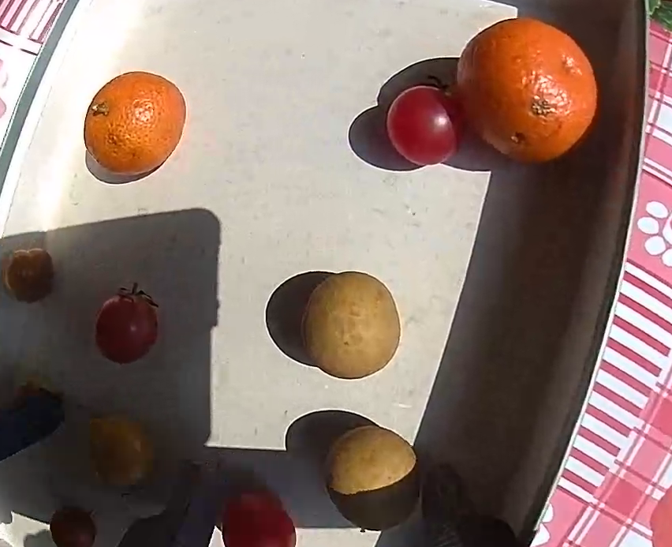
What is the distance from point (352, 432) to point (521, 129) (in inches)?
3.41

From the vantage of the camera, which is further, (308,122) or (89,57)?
(89,57)

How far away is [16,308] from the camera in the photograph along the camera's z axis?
0.18 meters

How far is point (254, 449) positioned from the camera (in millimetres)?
143

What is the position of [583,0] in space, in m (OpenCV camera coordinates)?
(0.079, -0.092, 0.125)

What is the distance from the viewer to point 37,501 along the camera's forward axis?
17.1 centimetres

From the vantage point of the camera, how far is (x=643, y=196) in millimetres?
122

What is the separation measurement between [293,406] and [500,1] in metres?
0.15

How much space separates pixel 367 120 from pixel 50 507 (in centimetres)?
20.1

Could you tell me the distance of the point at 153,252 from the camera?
165 mm

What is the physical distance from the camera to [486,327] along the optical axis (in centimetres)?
12.9

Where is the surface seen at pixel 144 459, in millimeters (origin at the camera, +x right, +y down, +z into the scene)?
(-63, 59, 142)

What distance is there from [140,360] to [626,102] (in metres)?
0.17

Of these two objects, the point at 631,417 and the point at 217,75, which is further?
the point at 217,75

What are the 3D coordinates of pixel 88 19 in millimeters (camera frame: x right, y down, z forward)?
(-106, -118, 175)

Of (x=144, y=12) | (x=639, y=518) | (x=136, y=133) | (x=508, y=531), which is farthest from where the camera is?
(x=144, y=12)

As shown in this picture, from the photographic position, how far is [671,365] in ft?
0.37

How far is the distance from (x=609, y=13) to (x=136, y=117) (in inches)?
6.10

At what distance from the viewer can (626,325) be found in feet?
0.39

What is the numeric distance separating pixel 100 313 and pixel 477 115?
12.8 centimetres

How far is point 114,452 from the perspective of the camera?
13.6cm

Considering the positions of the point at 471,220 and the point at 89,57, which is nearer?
the point at 471,220

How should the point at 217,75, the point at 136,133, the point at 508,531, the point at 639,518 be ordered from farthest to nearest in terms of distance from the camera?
the point at 217,75
the point at 136,133
the point at 639,518
the point at 508,531
